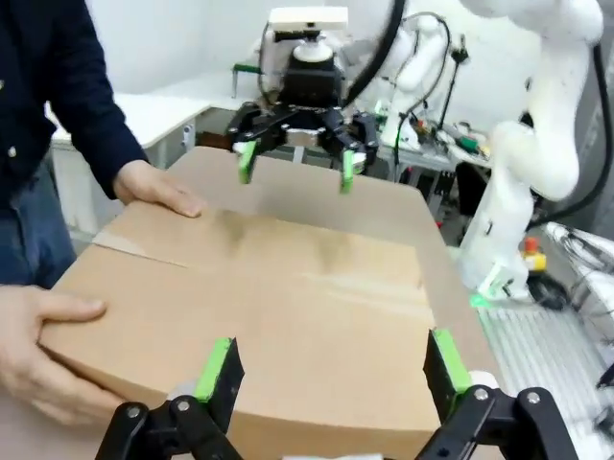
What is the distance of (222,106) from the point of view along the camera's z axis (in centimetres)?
159.9

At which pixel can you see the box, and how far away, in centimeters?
(269,307), 29.0 centimeters

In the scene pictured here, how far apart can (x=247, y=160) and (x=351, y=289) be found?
0.155m

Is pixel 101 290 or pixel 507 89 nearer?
pixel 101 290

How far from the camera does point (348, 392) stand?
0.232 metres

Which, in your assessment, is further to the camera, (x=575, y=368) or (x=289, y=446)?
(x=575, y=368)

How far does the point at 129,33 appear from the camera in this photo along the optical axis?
1.562 meters

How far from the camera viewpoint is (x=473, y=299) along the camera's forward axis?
72.5cm

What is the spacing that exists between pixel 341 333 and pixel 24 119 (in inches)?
18.07

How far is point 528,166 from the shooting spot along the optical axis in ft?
1.947

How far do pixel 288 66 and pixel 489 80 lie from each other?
3244mm

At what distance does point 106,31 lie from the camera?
1364 millimetres

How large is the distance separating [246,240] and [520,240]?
2.071ft

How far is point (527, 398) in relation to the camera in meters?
0.081

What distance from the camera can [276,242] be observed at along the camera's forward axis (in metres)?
0.368

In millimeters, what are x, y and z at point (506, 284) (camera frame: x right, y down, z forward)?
(470, 116, 726)

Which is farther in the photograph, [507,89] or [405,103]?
[507,89]

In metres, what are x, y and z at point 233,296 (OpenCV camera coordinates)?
(-0.063, 0.053, 0.292)
